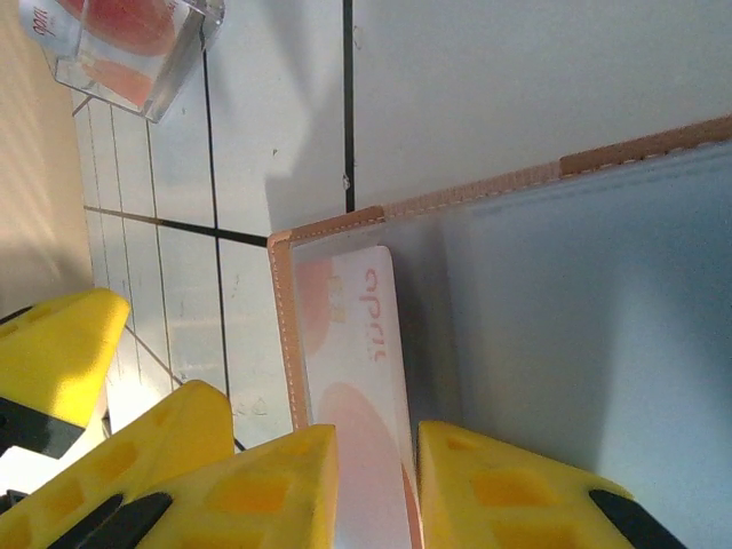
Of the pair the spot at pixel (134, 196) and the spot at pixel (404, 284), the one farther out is the spot at pixel (134, 196).
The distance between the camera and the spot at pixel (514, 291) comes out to 8.0 cm.
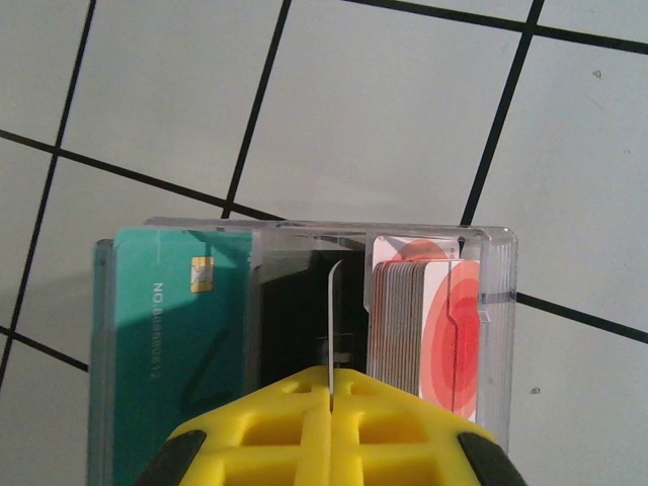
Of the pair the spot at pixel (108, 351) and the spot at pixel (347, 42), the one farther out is the spot at pixel (347, 42).
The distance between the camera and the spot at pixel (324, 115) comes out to 17.1 cm.
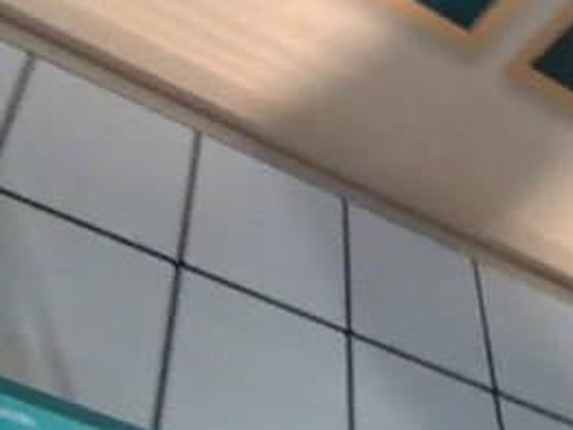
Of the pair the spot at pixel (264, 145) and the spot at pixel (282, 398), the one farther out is the spot at pixel (264, 145).
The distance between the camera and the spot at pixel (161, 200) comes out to 44.1 cm.
